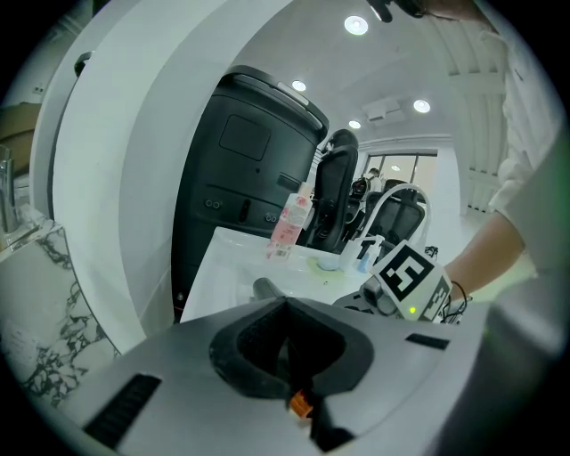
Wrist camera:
Query: I want to know how far the spot at 260,253 is from the camera. In centimetres, please.
Result: From the viewpoint of this photo, the spot at 260,253 is 35.7 cm away.
Query: I want to know how far the spot at 337,271 is from the camera. In centimetres, please.
Result: From the viewpoint of this photo, the spot at 337,271 is 44.4 cm away.
Query: I want to know how far the spot at 279,164 is from the camera. In centimetres, please.
Result: From the viewpoint of this photo, the spot at 279,164 is 48.7 cm away.
